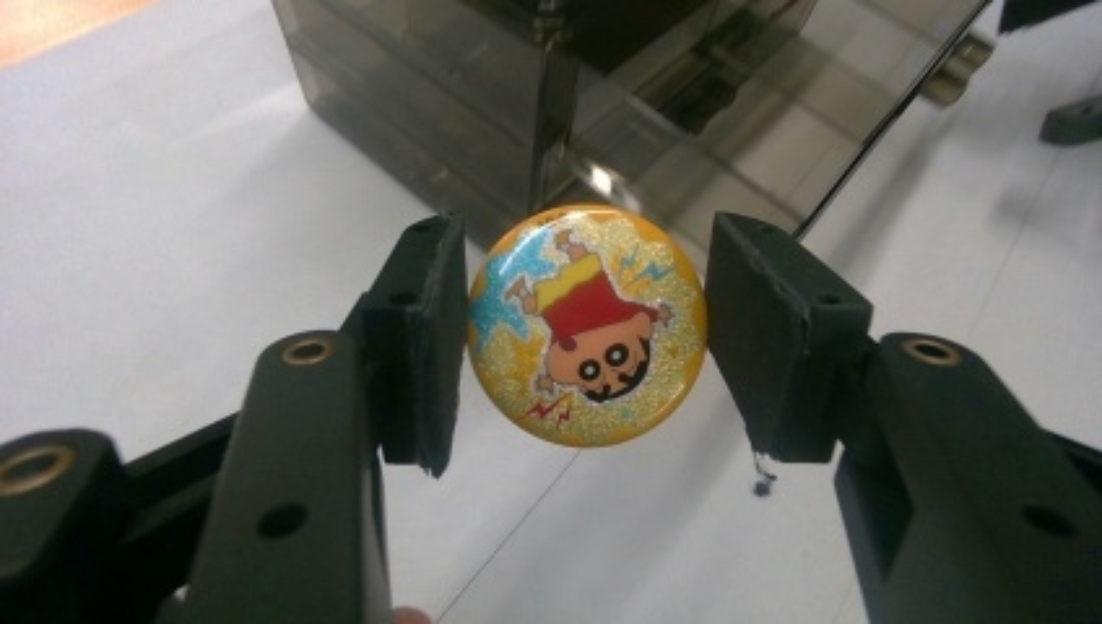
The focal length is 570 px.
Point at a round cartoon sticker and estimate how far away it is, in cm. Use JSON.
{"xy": [586, 328], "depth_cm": 9.1}
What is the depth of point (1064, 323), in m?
0.24
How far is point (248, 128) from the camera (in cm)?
24.4
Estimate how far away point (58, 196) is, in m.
0.22
